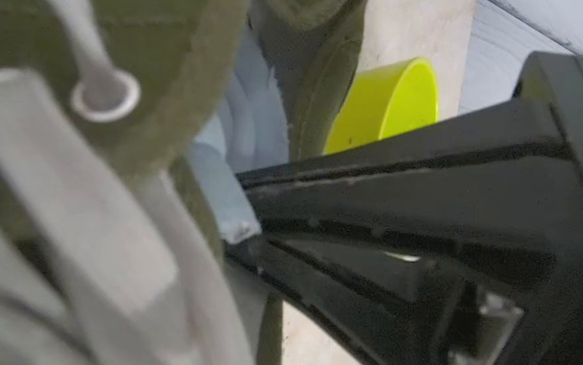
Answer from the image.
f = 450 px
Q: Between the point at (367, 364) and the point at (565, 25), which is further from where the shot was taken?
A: The point at (565, 25)
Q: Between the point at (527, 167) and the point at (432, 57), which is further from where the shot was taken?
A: The point at (432, 57)
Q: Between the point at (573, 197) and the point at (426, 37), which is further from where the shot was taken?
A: The point at (426, 37)
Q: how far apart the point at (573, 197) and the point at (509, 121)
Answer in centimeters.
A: Roughly 1.9 cm
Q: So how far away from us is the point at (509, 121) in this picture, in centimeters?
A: Roughly 9.1 cm
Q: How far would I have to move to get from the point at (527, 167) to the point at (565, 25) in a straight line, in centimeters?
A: Roughly 59.0 cm
